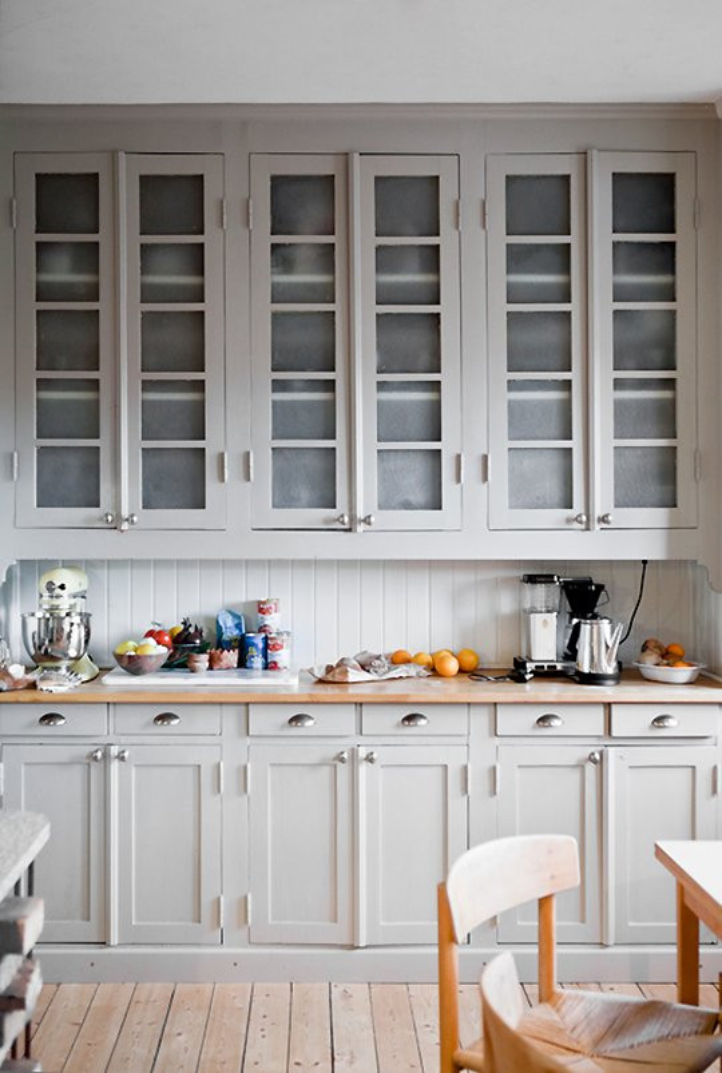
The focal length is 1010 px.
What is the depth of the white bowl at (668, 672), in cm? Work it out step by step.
Edge pixels: (635, 666), (702, 668)
Physical size ≈ 21.7 cm
Size in pixels = √((702 - 635)² + (668 - 666)²) = 67 px
Depth = focal length · physical size / size in pixels = 1010 · 21.7 / 67 = 327.1 cm
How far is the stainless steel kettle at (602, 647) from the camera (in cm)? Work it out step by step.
Edge pixels: (599, 617), (599, 684)
Physical size ≈ 21.7 cm
Size in pixels = 684 - 617 = 67 px
Depth = focal length · physical size / size in pixels = 1010 · 21.7 / 67 = 327.1 cm
